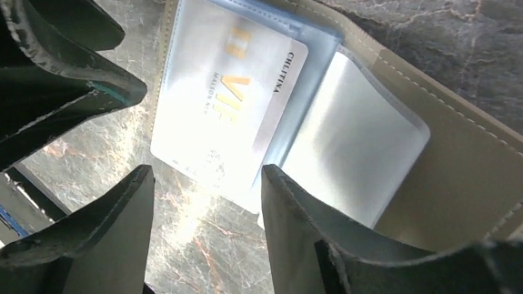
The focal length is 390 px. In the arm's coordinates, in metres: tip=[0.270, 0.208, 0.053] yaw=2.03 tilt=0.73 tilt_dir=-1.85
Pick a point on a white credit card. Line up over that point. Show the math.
White credit card: pixel (236, 62)
Where the gripper would land: (246, 143)
Gap right in the image ≈ -0.006 m
Gap up in the image ≈ 0.035 m
Image right, in the arm's axes = (cos(yaw), sin(yaw)) = (cos(2.03), sin(2.03)) = (-0.443, 0.896)
Image up, in the arm's axes = (-sin(yaw), cos(yaw)) = (-0.896, -0.443)
Move = gap right * image right + gap up * image up = -0.006 * (-0.443, 0.896) + 0.035 * (-0.896, -0.443) = (-0.029, -0.021) m
Goal = tip + move = (0.270, 0.208) + (-0.029, -0.021) = (0.241, 0.187) m
Length of the move = sqrt((-0.029)^2 + (-0.021)^2) = 0.036 m
Lined up before moving (within 0.02 m)? 0.036 >= 0.02, so no
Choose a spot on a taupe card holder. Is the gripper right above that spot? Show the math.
Taupe card holder: pixel (484, 179)
Where the gripper would land: (246, 143)
Gap right in the image ≈ 0.087 m
Gap up in the image ≈ 0.003 m
Image right, in the arm's axes = (cos(yaw), sin(yaw)) = (cos(2.03), sin(2.03)) = (-0.443, 0.896)
Image up, in the arm's axes = (-sin(yaw), cos(yaw)) = (-0.896, -0.443)
Move = gap right * image right + gap up * image up = 0.087 * (-0.443, 0.896) + 0.003 * (-0.896, -0.443) = (-0.041, 0.077) m
Goal = tip + move = (0.270, 0.208) + (-0.041, 0.077) = (0.229, 0.285) m
Length of the move = sqrt((-0.041)^2 + 0.077^2) = 0.087 m
Lined up (within 0.02 m)? 0.087 >= 0.02, so no
